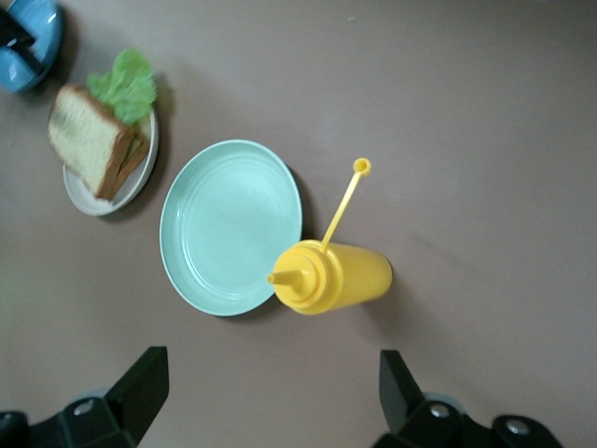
[request] Of the spot at [19, 231] and the spot at [583, 52], which sits deeper in the scene?
[reply] The spot at [19, 231]
[request] Of the spot at [544, 127] and the spot at [340, 301], which sits deeper in the scene?
[reply] The spot at [544, 127]
[request] Of the spot at [537, 69] and the spot at [118, 391], which sits deeper in the scene?
[reply] The spot at [537, 69]
[request] How far apart are the spot at [19, 231] and the spot at [118, 391] in real space, point to point?
[reply] 27.4 in
[request] Along the viewing direction, how far away is the spot at [564, 319]?
[reply] 10.9 in
[request] Distance from the spot at [537, 69] to the spot at [583, 52]?
[reply] 1.3 in
